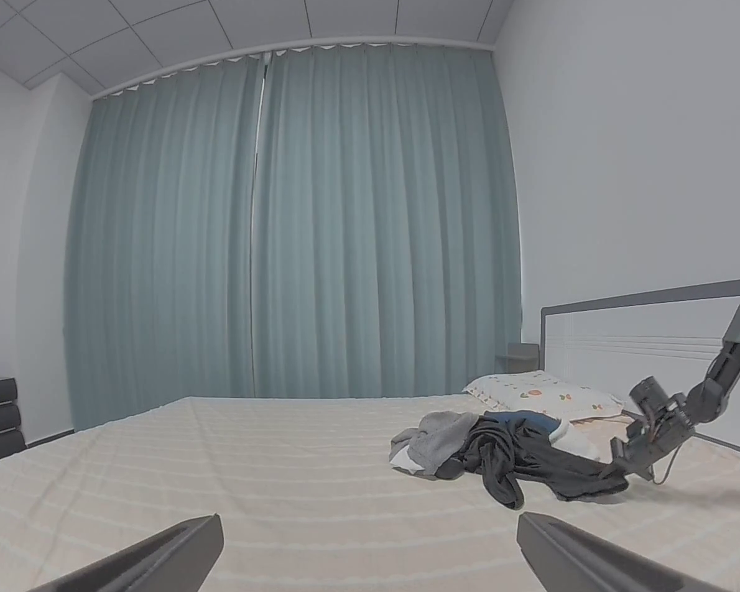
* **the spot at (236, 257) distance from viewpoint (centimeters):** 197.4
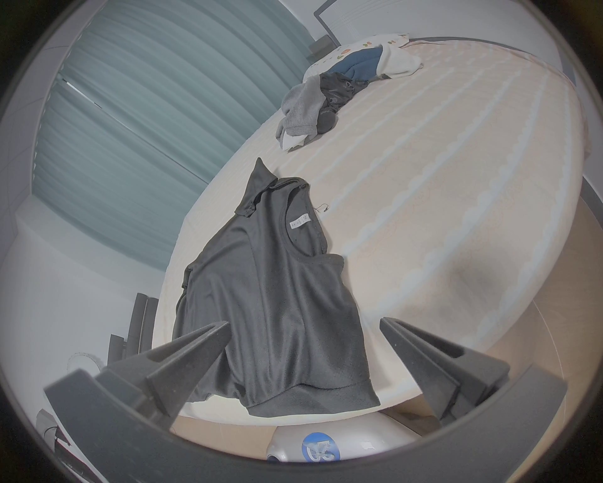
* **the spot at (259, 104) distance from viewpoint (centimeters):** 113.5
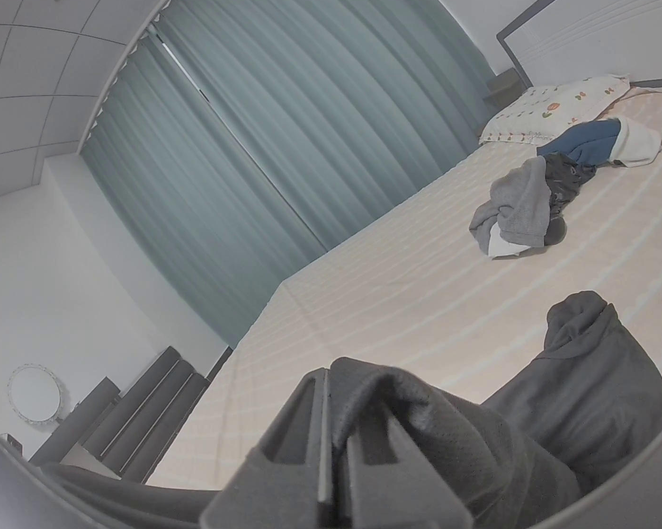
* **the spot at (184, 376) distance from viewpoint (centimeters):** 198.8
